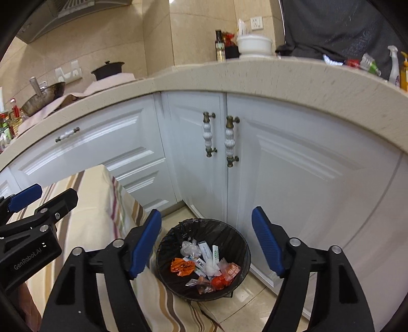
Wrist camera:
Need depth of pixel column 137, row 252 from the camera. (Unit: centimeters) Approx. 6.8 centimeters.
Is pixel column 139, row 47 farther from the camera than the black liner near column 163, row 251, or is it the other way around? Pixel column 139, row 47.
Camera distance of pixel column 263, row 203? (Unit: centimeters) Approx. 34.3 centimeters.
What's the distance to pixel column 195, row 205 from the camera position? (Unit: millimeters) Approx. 773 millimeters.
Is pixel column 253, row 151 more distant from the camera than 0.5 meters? Nope.
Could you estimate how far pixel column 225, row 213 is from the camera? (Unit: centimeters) Approx. 51.9 centimeters.
